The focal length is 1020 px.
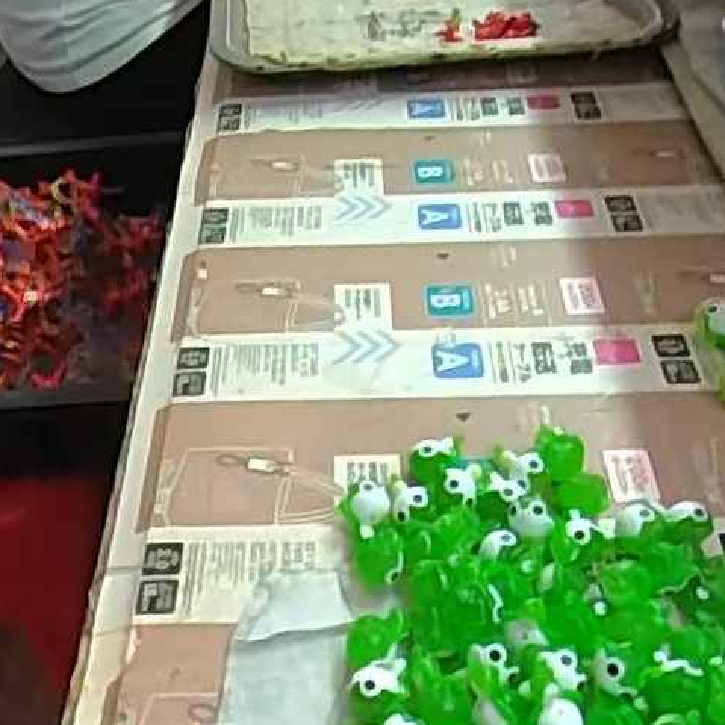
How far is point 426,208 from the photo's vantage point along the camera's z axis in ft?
1.563

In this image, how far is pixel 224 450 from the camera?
37.5 centimetres

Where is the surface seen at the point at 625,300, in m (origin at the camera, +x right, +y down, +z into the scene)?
(0.109, -0.026, 0.427)

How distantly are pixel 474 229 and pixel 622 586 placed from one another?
0.200m

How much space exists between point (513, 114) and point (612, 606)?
0.991 ft

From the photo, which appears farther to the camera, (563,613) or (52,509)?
(52,509)

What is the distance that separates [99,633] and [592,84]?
38.9 centimetres

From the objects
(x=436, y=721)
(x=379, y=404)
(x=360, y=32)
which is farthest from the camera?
(x=360, y=32)

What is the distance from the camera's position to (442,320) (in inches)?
16.59

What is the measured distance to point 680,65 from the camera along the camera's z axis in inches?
21.31

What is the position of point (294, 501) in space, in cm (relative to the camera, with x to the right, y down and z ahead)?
(-2.4, 4.8, 35.6)

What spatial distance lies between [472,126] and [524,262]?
116mm

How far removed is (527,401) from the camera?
15.34 inches

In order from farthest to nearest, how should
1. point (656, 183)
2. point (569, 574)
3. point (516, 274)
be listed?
point (656, 183) > point (516, 274) > point (569, 574)

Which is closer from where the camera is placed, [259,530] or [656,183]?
[259,530]

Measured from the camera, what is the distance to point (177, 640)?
0.320 metres

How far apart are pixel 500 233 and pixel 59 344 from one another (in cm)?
41.9

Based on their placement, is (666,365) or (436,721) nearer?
(436,721)

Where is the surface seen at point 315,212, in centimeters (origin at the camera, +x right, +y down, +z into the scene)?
(-2.2, -7.1, 47.8)

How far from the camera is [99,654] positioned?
323 millimetres

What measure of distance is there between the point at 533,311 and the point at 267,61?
0.218 m

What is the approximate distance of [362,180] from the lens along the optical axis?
49.3 centimetres

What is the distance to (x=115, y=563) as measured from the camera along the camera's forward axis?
347 mm
